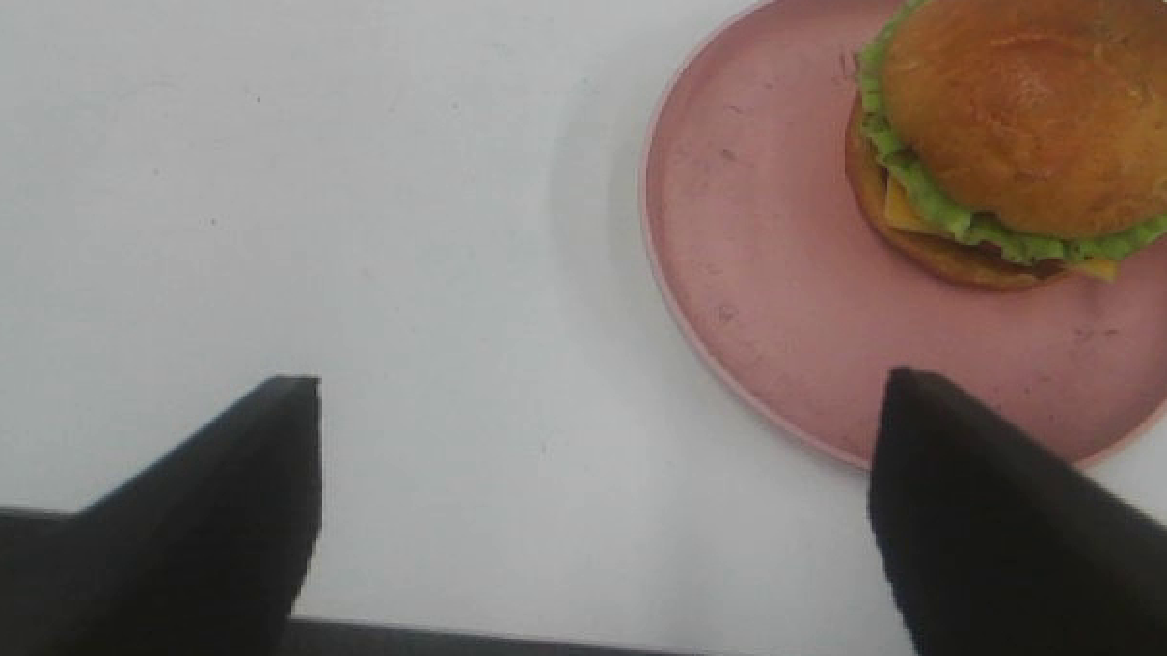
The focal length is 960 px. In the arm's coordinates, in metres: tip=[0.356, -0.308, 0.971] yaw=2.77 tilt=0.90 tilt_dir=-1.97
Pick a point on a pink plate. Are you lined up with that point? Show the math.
Pink plate: at (786, 292)
Spot straight below the gripper: (563, 635)
Error right in the picture: about 0.081 m
Error up in the picture: about 0.115 m
Picture right, in the arm's axes = (cos(yaw), sin(yaw)) = (cos(2.77), sin(2.77)) = (-0.932, 0.363)
Picture up, in the arm's axes = (-sin(yaw), cos(yaw)) = (-0.363, -0.932)
Move = error right * picture right + error up * picture up = 0.081 * (-0.932, 0.363) + 0.115 * (-0.363, -0.932) = (-0.117, -0.078) m
New position = tip + move = (0.356, -0.308) + (-0.117, -0.078) = (0.239, -0.386) m
Distance to move = sqrt((-0.117)^2 + (-0.078)^2) = 0.141 m
Lined up (within 0.02 m)? 0.141 >= 0.02, so no
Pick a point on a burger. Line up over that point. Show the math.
Burger: at (1031, 132)
Spot straight below the gripper: (563, 635)
Error right in the picture: about 0.139 m
Error up in the picture: about 0.131 m
Picture right, in the arm's axes = (cos(yaw), sin(yaw)) = (cos(2.77), sin(2.77)) = (-0.932, 0.363)
Picture up, in the arm's axes = (-sin(yaw), cos(yaw)) = (-0.363, -0.932)
Move = error right * picture right + error up * picture up = 0.139 * (-0.932, 0.363) + 0.131 * (-0.363, -0.932) = (-0.177, -0.072) m
New position = tip + move = (0.356, -0.308) + (-0.177, -0.072) = (0.179, -0.380) m
Distance to move = sqrt((-0.177)^2 + (-0.072)^2) = 0.191 m
Lined up before the move (within 0.02 m)? 0.191 >= 0.02, so no
